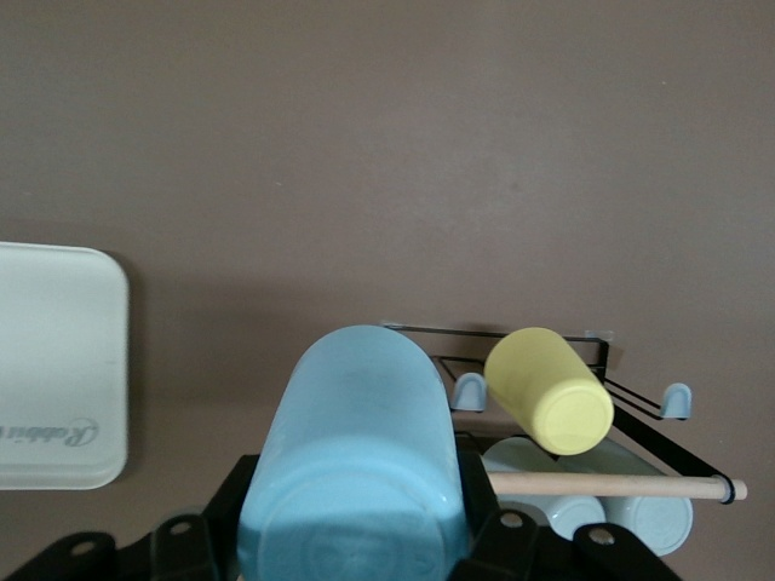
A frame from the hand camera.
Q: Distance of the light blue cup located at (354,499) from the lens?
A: 11.1 cm
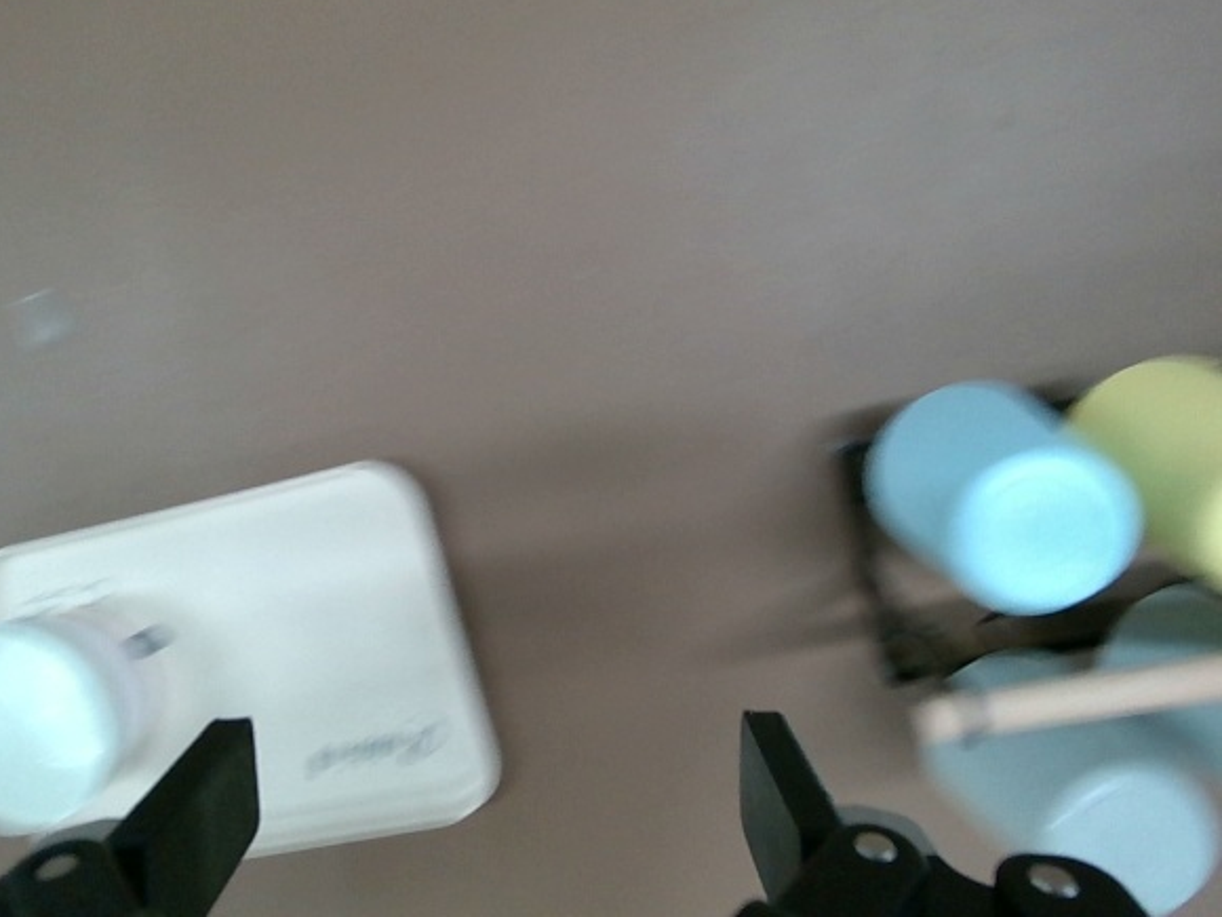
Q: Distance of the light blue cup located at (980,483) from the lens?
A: 27.4 cm
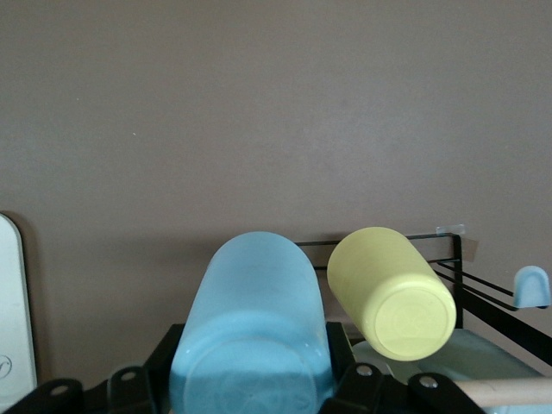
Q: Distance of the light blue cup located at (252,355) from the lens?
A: 11.2 cm
